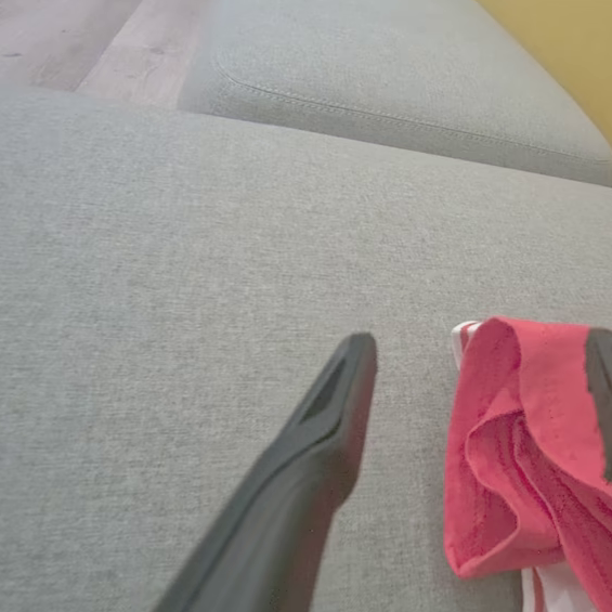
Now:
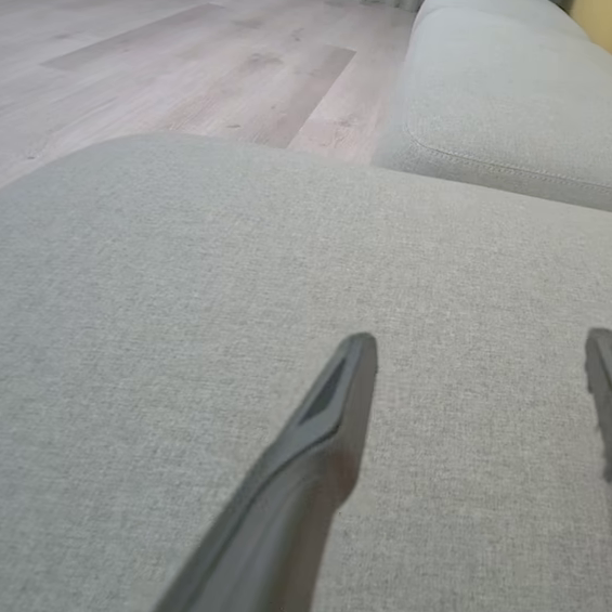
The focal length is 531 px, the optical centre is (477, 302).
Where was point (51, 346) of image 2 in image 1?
out of view
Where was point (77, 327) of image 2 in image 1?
out of view
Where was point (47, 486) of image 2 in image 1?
out of view
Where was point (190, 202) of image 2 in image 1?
out of view
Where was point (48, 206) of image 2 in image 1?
out of view
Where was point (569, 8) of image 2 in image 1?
out of view
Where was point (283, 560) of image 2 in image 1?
on the gripper
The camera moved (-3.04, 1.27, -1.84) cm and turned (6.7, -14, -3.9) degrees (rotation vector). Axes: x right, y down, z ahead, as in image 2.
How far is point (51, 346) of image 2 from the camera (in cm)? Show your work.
In image 1: out of view, so can't triangulate
Depth by eye ≈ 22.5 cm
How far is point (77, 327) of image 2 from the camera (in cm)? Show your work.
In image 1: out of view, so can't triangulate
Depth by eye ≈ 23.5 cm
